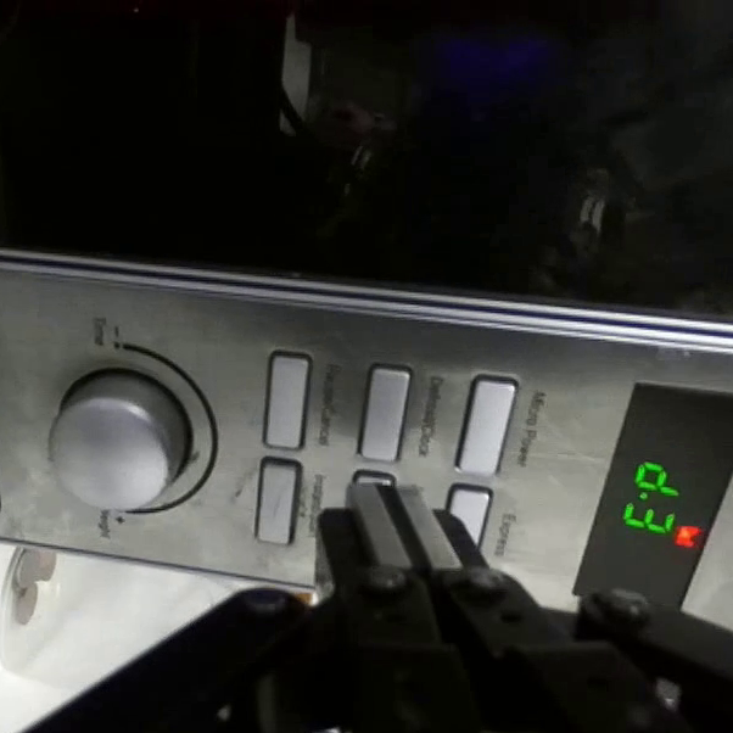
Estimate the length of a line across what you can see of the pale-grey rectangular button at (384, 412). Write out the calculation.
Real span ≈ 2.2 cm
Edge pixels: (378, 461), (391, 367)
Apparent span = √((391 − 378)² + (461 − 367)²) = 95 px
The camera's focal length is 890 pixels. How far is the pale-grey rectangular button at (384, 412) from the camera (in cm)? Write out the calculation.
Depth = focal length × real span ÷ apparent span = 890 × 2.2 ÷ 95 = 20.6 cm
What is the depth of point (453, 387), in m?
0.19
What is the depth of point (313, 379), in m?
0.20
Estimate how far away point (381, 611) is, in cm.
12.3
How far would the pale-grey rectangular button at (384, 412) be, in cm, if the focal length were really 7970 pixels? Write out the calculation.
Depth = focal length × real span ÷ apparent span = 7970 × 2.2 ÷ 95 = 184.6 cm
